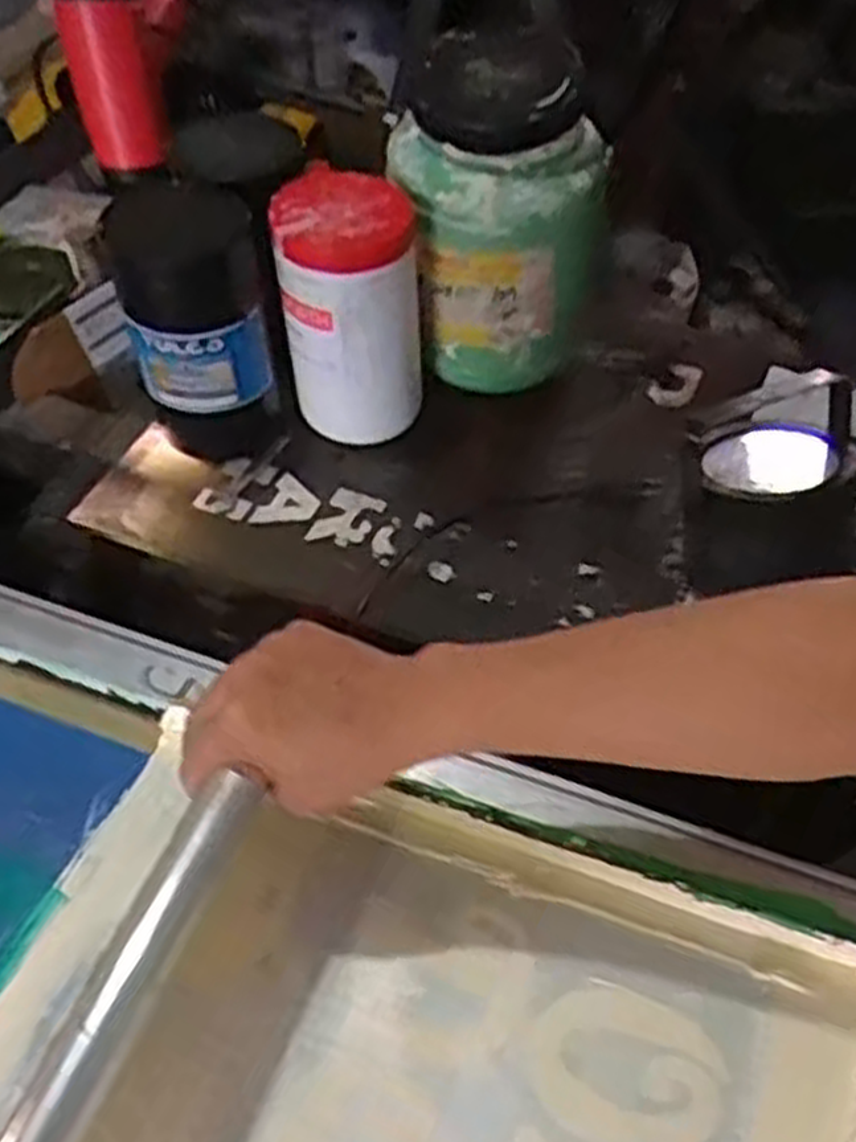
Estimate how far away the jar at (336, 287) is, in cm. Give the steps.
Opposite edges: (339, 170), (354, 447)
Physical size ≈ 19.7 cm
Size in the image = √((354 − 339)² + (447 − 170)²) = 277 px
Focal length ≈ 1050 px
Depth = focal length × physical size / size in the image = 1050 × 19.7 / 277 = 74.7 cm
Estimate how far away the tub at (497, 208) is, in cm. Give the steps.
Opposite edges: (467, 27), (546, 381)
Physical size ≈ 26.4 cm
Size in the image = √((546 − 467)² + (381 − 27)²) = 363 px
Depth = focal length × physical size / size in the image = 1050 × 26.4 / 363 = 76.4 cm
